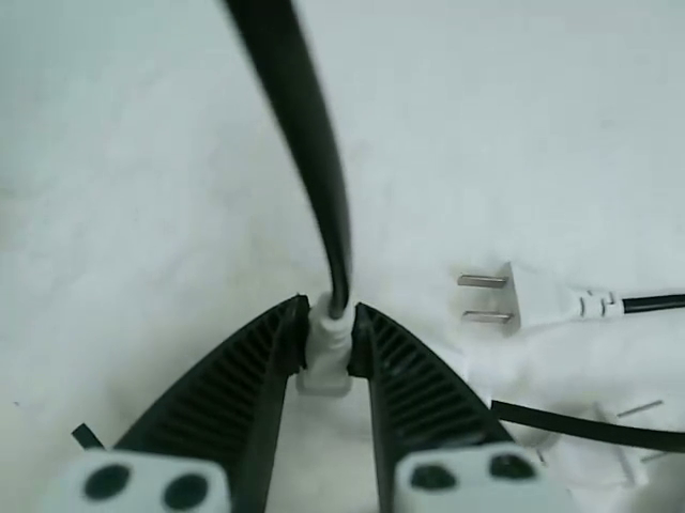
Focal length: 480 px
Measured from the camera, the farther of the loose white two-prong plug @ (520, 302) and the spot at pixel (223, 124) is the spot at pixel (223, 124).
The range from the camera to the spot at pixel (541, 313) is 17 centimetres.
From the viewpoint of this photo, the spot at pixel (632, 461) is 15 centimetres away.
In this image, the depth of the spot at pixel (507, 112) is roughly 20 centimetres.
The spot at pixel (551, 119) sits 20 centimetres from the camera.
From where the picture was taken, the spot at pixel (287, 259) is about 18 centimetres away.
